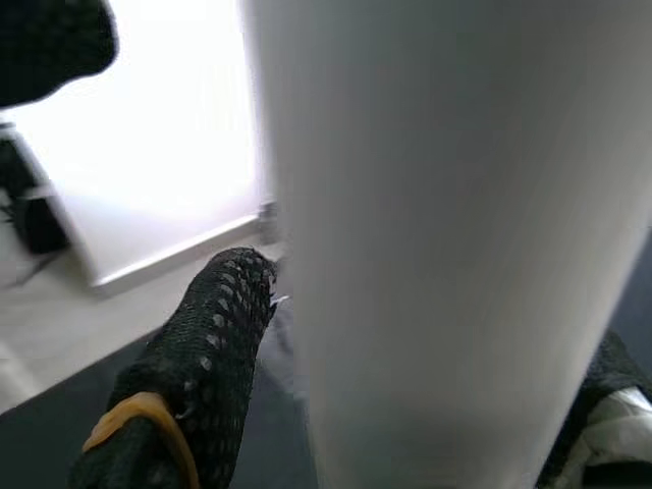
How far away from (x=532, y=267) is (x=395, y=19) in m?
0.028

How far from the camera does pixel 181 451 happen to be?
0.053 meters

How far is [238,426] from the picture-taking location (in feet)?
0.237

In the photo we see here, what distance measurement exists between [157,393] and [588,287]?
0.177 ft

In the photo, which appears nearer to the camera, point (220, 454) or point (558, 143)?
point (558, 143)

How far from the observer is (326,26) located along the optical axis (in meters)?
0.038

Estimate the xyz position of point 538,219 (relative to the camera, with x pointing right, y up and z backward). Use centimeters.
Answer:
(2.1, 0.2, -4.1)

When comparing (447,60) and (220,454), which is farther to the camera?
(220,454)

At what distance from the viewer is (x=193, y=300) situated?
0.230ft

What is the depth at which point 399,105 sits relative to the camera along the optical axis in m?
0.038

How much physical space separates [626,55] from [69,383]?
30.6cm

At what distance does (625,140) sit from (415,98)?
0.066ft

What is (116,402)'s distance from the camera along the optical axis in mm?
54

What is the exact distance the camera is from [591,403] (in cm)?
5.7

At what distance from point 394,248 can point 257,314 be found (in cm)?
4.0

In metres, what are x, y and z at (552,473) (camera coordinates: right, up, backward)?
(0.037, -0.039, -0.067)

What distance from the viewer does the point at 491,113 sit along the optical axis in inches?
1.45

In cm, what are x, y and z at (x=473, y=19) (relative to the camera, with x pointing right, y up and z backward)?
(1.2, 1.8, -3.5)

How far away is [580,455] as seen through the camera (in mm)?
57
